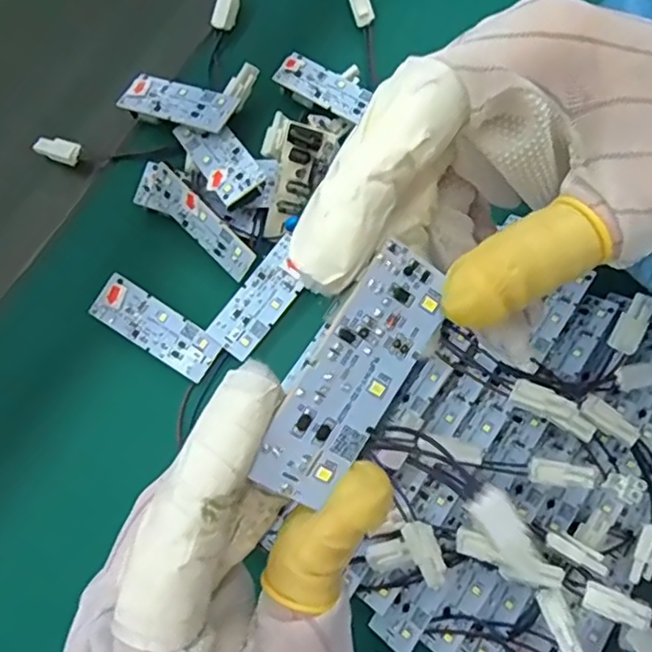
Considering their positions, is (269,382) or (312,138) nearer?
(269,382)

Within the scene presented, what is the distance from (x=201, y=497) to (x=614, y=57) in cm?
13.4

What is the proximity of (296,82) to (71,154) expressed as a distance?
0.406ft

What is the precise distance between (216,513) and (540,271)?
0.090 m

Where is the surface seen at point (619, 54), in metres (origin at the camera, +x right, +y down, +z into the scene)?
(0.068, -0.063, 0.143)

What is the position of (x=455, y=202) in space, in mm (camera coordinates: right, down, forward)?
(37, -35, 180)

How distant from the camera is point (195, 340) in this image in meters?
0.317

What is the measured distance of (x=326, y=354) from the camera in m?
0.145

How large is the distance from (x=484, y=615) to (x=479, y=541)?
0.045m

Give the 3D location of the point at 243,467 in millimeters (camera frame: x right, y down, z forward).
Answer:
(-17, 30, 136)

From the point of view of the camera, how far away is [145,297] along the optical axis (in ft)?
1.038

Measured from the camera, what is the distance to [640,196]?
14.4cm

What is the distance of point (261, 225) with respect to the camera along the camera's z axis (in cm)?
32.6

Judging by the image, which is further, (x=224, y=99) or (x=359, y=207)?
(x=224, y=99)

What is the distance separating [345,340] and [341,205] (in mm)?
31

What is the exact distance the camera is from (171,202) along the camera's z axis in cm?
31.1

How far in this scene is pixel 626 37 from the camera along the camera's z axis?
0.474 feet

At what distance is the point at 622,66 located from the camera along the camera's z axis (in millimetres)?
143

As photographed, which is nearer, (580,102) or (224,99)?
(580,102)

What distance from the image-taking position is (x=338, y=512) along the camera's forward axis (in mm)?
146
